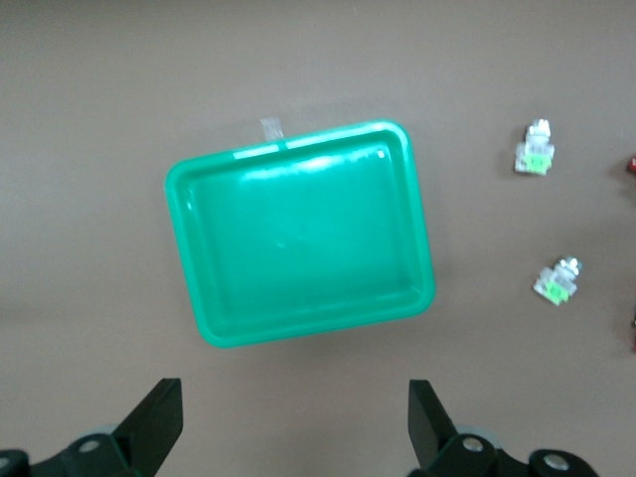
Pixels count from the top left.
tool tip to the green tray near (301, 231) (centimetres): 38.6
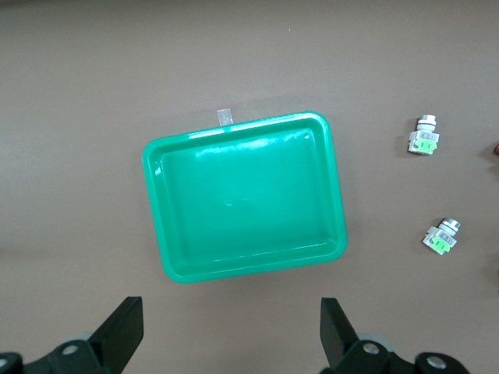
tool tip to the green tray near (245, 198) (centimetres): 39.5
